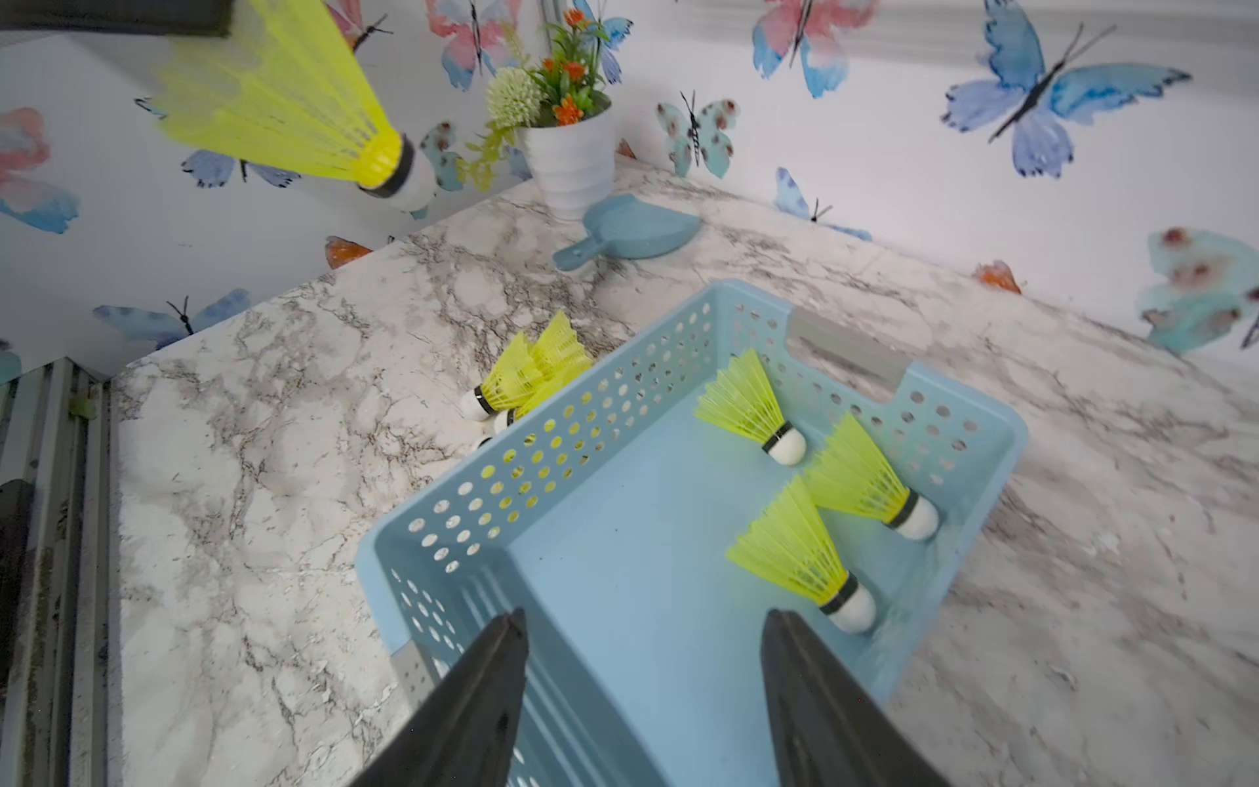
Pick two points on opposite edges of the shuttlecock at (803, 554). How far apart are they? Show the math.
Physical span ≈ 7.8 cm
Endpoints: (761, 515), (874, 620)
Span in the image = √((874 - 761)² + (620 - 515)²) = 154 px
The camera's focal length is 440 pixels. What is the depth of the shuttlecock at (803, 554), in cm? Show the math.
Depth = focal length × physical span / span in the image = 440 × 7.8 / 154 = 22.3 cm
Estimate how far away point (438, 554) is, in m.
0.26
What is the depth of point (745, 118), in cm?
54.6
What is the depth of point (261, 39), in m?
0.13
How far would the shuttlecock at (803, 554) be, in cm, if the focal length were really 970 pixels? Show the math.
Depth = focal length × physical span / span in the image = 970 × 7.8 / 154 = 49.1 cm
